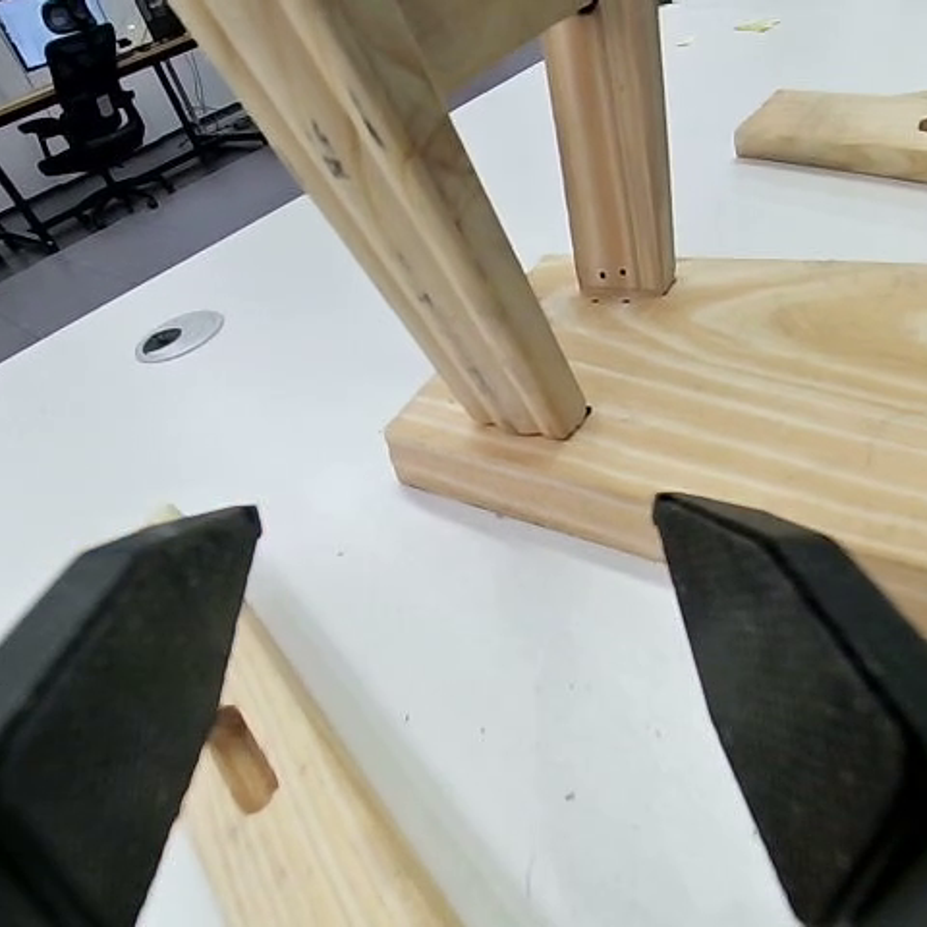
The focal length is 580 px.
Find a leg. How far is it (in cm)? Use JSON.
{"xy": [348, 105], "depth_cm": 11.8}
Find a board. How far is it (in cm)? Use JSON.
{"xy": [833, 396], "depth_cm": 17.5}
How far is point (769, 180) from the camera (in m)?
0.354
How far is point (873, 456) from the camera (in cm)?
15.7
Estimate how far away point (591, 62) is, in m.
0.184
